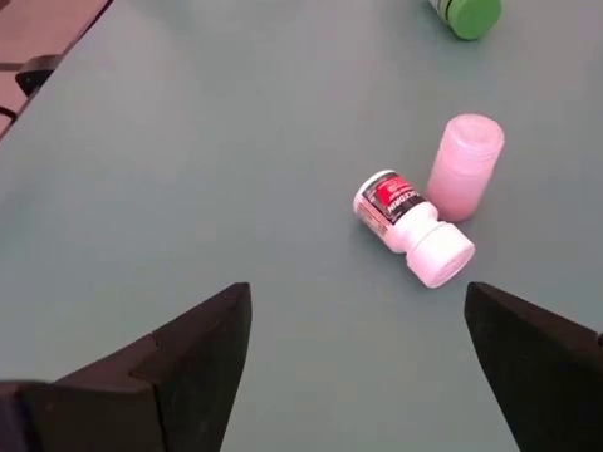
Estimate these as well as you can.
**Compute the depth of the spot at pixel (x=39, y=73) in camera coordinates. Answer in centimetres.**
37.2 cm

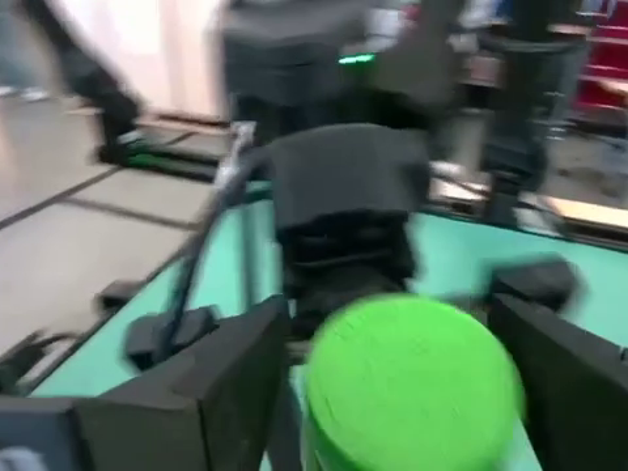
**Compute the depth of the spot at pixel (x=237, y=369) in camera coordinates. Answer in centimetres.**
7.1 cm

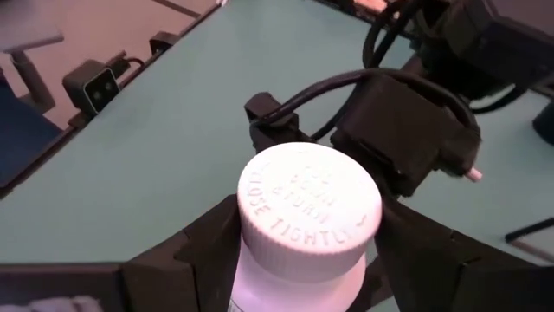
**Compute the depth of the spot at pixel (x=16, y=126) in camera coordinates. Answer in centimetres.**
29.3 cm

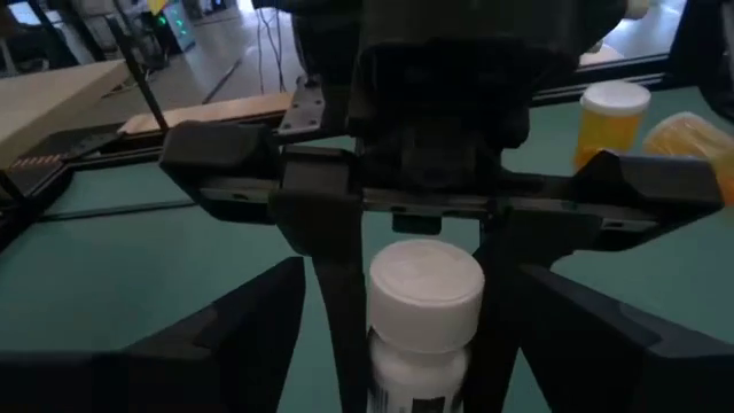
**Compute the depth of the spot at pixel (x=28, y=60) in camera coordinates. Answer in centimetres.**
358.1 cm

